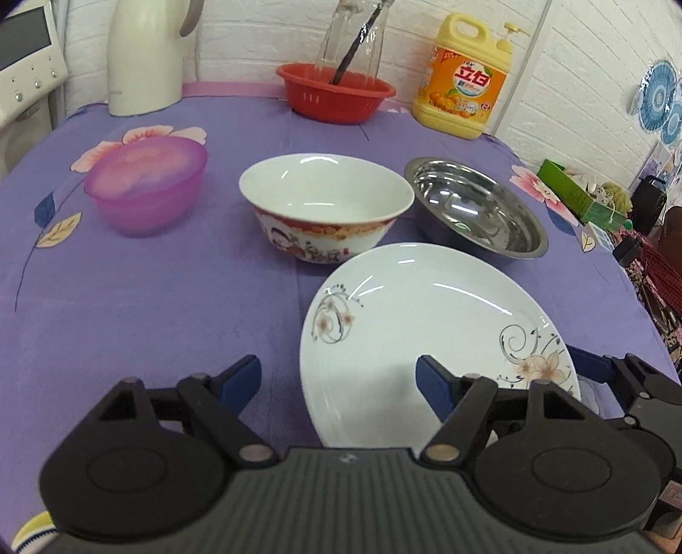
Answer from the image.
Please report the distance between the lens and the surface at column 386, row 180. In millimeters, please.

Roughly 228 mm

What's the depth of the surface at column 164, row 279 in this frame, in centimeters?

Roughly 18.2 cm

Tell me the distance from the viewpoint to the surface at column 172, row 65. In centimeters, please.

Roughly 33.6 cm

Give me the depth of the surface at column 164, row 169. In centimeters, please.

Roughly 22.6 cm

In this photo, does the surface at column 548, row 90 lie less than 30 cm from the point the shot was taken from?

Nope

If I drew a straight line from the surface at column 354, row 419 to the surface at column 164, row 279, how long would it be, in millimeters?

Roughly 146 mm

